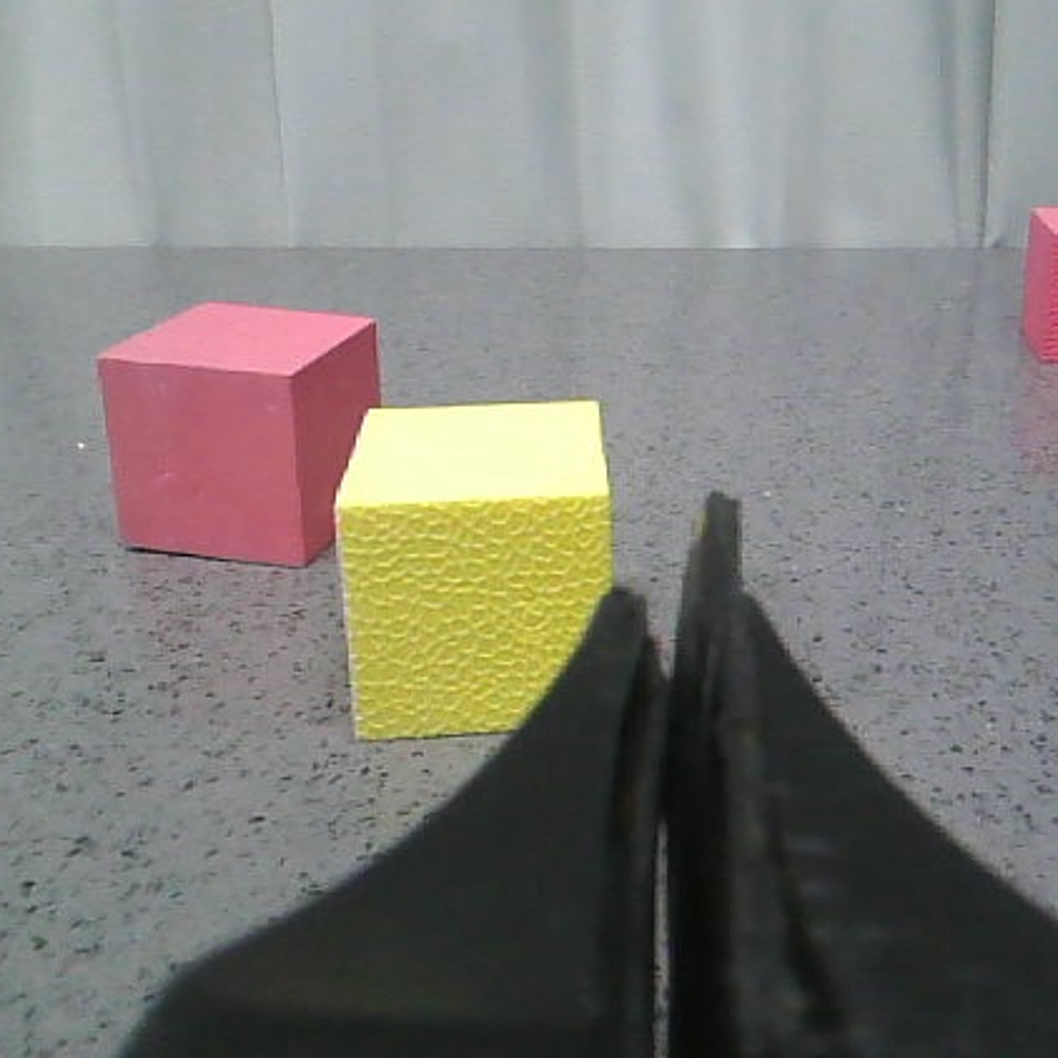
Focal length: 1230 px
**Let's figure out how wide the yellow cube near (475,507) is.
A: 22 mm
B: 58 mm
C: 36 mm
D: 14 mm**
B: 58 mm

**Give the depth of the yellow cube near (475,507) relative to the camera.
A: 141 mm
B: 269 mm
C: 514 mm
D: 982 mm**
B: 269 mm

